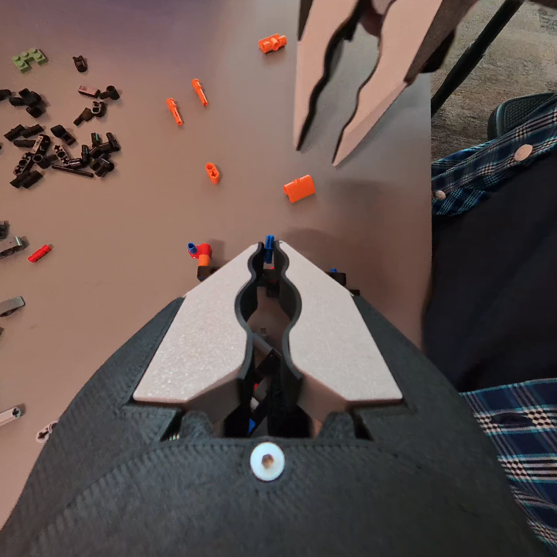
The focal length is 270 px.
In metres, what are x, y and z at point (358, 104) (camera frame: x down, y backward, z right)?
(-0.115, -0.179, 0.052)

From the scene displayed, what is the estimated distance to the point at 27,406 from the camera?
174 millimetres

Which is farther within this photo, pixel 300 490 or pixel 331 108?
pixel 331 108

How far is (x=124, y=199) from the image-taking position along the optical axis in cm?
21.3

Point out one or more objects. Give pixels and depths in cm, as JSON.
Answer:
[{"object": "small orange connector", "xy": [212, 173], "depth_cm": 21.8}]

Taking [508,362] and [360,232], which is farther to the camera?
[360,232]

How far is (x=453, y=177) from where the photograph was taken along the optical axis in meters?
0.242

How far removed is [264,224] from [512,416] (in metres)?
0.191

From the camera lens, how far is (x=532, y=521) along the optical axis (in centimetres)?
15.5

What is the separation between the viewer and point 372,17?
188 millimetres

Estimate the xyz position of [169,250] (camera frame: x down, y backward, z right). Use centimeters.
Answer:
(-2.2, -20.8, -8.5)

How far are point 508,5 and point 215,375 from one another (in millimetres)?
705

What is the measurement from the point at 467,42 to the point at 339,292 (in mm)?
1924

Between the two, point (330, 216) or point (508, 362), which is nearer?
point (508, 362)

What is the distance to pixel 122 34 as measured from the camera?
0.818ft

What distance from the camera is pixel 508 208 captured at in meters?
0.190

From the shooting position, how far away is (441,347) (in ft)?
0.658

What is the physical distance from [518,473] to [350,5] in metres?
0.274
